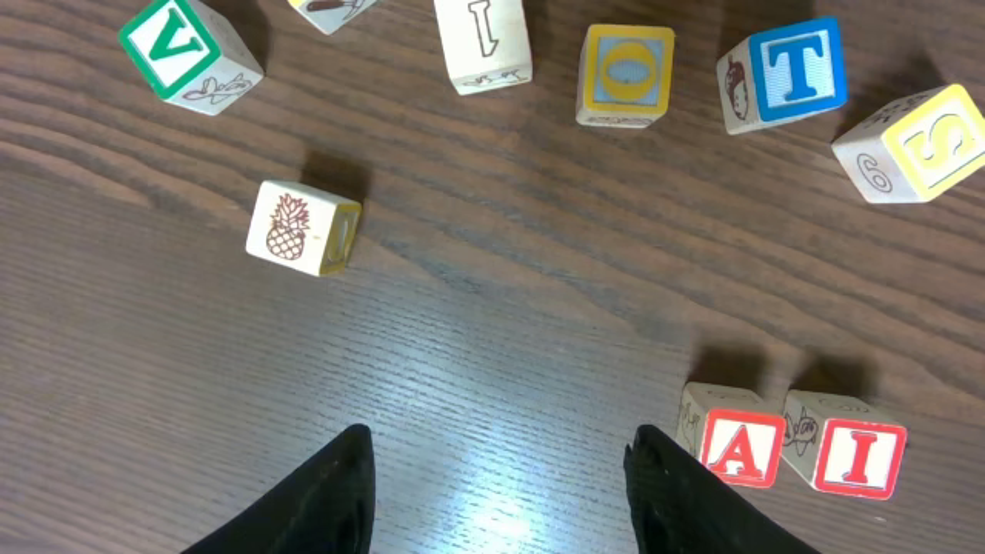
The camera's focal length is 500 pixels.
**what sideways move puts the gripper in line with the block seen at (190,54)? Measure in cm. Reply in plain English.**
The arm's lateral step to align the jaws with the block seen at (190,54) is 11 centimetres left.

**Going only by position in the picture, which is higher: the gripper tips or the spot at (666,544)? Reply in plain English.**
The gripper tips are higher in the picture.

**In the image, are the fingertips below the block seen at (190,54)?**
Yes.

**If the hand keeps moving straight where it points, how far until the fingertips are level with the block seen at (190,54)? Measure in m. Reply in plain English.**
Along the gripper's pointing direction, the block seen at (190,54) lies ahead of the fingertips by 0.13 metres.

